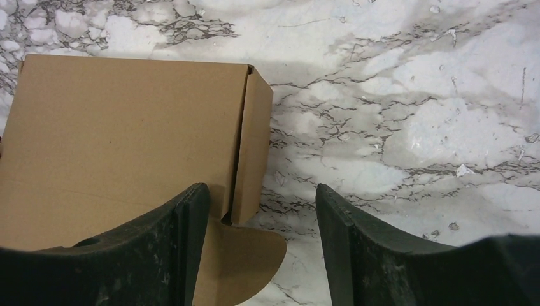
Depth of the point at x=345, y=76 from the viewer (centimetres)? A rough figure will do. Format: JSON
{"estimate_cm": 20}
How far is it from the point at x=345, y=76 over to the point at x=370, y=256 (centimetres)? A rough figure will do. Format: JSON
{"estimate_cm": 16}
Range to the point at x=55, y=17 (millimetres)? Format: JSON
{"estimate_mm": 258}
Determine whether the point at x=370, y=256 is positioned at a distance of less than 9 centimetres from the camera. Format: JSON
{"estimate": true}
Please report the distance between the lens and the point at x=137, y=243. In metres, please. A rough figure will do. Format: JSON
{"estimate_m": 0.07}
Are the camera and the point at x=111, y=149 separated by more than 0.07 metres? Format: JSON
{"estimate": true}
